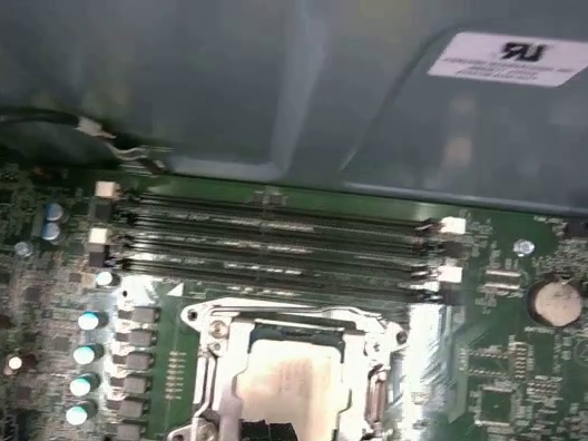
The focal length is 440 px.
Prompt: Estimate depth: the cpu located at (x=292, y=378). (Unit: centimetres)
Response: Roughly 19.4 cm from the viewpoint.

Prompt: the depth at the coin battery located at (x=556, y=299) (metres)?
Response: Maybe 0.196 m.

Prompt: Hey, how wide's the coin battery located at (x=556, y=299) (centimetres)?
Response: Around 2.3 cm across.

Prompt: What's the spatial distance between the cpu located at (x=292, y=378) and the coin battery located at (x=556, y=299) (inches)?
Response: Estimated: 4.9 in.

